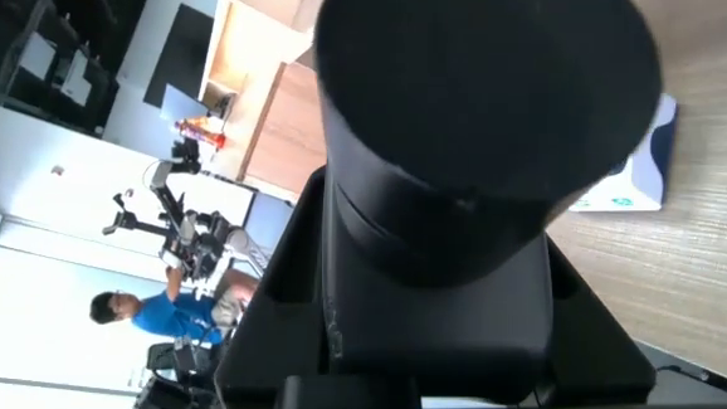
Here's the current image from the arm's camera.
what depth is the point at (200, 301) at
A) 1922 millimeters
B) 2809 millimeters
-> B
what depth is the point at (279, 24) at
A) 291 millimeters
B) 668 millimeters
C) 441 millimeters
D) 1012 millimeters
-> D
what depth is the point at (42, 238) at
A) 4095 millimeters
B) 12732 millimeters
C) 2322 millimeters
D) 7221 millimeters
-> A
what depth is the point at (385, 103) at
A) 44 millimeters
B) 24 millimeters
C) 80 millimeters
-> A
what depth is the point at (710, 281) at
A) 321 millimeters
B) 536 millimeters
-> A
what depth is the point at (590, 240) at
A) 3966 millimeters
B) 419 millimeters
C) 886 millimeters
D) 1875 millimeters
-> B
